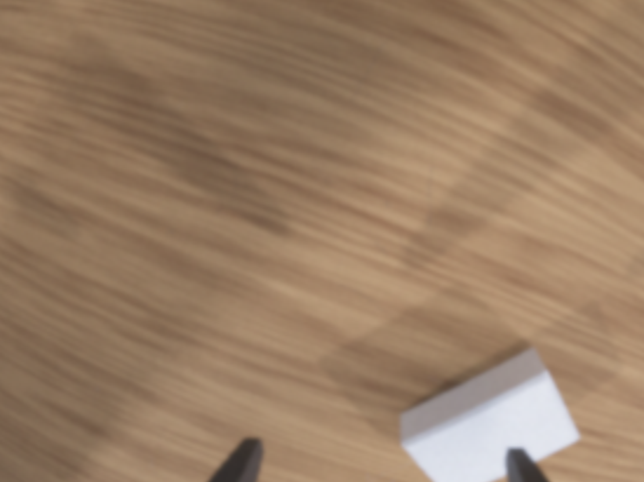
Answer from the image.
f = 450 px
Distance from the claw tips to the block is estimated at 3.7 cm.
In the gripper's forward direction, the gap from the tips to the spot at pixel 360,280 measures 3.6 cm.
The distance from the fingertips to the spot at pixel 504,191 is 7.8 cm.
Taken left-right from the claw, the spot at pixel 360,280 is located 0.8 cm left.
